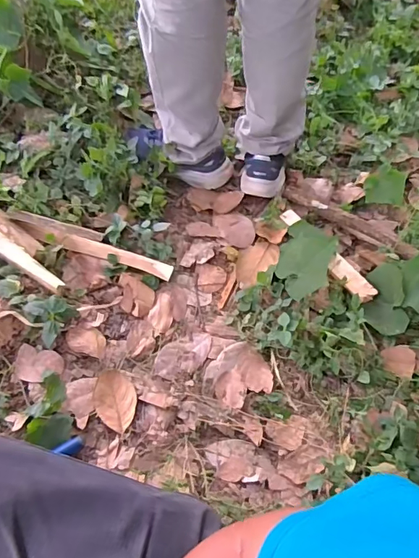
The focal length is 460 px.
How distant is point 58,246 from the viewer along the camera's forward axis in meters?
0.977

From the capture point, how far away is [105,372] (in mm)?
851

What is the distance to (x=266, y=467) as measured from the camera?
2.460 ft

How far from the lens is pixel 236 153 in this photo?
3.875 ft

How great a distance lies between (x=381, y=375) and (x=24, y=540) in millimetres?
634

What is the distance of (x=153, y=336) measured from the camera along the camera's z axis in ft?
2.963

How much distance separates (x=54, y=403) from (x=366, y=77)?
1068 millimetres

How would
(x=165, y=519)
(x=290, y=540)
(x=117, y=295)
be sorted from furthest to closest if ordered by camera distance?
1. (x=117, y=295)
2. (x=165, y=519)
3. (x=290, y=540)

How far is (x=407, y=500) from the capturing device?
11.61 inches

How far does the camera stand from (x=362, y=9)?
1.533 meters

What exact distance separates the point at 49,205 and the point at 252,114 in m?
0.473

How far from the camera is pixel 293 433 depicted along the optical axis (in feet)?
2.532

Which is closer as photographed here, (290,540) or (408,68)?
(290,540)

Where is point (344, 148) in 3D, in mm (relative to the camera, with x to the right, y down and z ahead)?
(333, -313, 1165)

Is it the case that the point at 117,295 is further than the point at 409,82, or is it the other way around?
the point at 409,82

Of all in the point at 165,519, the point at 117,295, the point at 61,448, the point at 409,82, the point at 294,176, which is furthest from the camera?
the point at 409,82

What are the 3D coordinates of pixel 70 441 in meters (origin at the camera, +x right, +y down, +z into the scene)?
(-0.241, 0.287, 0.778)

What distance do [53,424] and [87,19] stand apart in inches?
46.67

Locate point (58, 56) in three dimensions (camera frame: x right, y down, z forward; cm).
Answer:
(-37.4, -53.9, 119.4)

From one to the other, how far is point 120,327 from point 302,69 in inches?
24.08

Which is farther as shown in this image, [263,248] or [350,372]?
[263,248]

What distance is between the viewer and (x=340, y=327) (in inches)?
33.57

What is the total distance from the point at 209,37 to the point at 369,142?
1.549 feet
